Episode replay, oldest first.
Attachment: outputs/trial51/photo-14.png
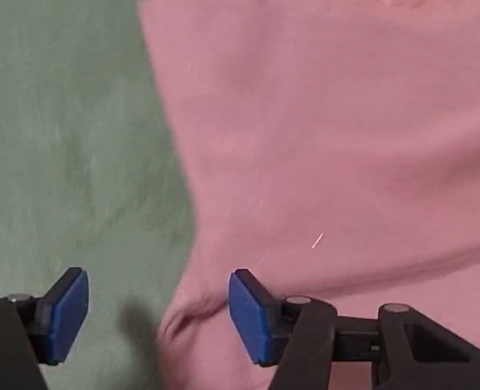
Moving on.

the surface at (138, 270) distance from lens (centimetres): 19.1
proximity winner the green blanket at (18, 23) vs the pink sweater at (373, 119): pink sweater
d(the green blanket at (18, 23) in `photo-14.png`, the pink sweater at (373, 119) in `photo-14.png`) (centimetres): 23.5
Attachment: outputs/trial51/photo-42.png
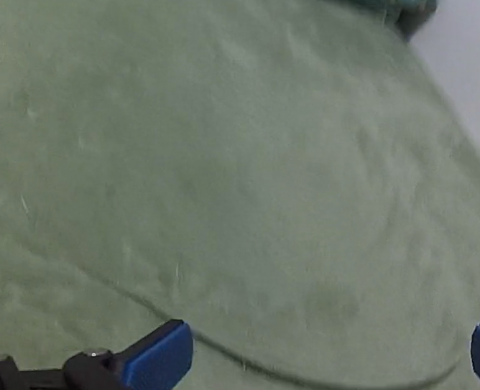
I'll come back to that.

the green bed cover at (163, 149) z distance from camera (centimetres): 48.7
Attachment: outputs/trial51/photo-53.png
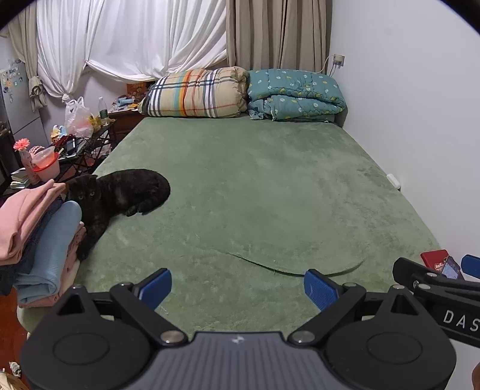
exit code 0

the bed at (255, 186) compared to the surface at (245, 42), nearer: bed at (255, 186)
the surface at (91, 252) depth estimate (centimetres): 54.6
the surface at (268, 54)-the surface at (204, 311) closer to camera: surface at (204, 311)
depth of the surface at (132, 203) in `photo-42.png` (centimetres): 41.9
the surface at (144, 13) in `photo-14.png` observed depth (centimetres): 25.5
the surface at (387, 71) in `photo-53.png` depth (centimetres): 79.2
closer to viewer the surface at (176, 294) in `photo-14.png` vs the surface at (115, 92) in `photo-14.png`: surface at (176, 294) in `photo-14.png`
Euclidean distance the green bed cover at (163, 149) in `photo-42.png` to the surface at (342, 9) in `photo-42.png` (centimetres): 94.8
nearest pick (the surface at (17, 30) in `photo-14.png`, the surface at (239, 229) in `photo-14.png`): surface at (239, 229) in `photo-14.png`
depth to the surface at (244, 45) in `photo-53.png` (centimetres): 139.2
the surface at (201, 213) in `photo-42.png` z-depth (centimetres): 44.7
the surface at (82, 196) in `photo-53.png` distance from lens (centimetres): 55.4
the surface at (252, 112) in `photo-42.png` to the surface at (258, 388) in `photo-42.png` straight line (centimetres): 37.5
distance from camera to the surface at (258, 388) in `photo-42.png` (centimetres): 34.0
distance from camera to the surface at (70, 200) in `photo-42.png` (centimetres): 39.1
